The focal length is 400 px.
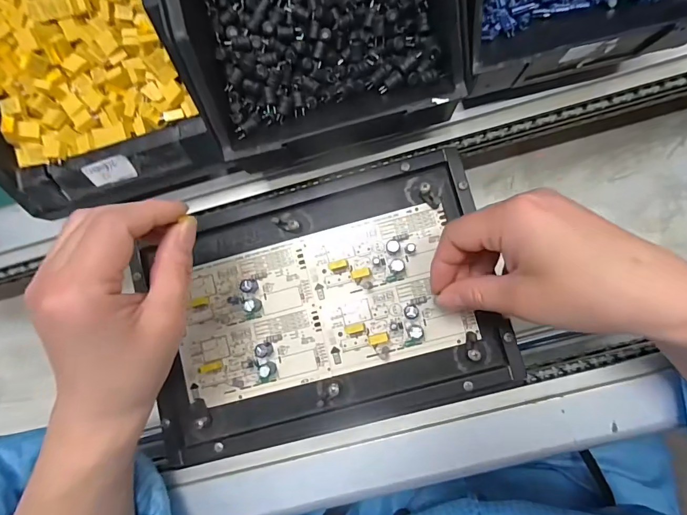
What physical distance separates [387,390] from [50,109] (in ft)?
0.992

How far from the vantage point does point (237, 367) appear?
0.974 ft

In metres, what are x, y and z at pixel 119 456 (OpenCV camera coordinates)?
(-0.121, 0.107, 0.216)

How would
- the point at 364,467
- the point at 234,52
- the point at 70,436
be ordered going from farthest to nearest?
1. the point at 364,467
2. the point at 234,52
3. the point at 70,436

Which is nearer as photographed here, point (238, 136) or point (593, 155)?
point (238, 136)

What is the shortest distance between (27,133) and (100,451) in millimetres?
207

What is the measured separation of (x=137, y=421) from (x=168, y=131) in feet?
0.581

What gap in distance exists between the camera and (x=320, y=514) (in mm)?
438

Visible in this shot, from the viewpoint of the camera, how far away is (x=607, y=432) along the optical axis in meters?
0.260

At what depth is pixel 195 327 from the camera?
0.302 m

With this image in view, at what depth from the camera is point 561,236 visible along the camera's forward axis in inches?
7.44

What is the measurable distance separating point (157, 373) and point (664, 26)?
343mm

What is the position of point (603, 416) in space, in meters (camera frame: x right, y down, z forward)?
(0.170, 0.104, 0.262)

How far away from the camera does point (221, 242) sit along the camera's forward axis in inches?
12.11

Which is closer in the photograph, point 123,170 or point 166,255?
point 166,255

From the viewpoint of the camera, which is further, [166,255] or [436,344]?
[436,344]

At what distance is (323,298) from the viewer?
11.67 inches

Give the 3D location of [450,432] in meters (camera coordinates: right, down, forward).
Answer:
(0.074, 0.122, 0.279)

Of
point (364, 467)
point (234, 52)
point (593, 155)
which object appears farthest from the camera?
point (593, 155)

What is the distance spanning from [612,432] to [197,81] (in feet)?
1.085

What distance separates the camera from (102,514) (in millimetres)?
219

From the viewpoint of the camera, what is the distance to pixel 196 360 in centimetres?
30.0

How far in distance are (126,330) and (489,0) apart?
0.963 feet
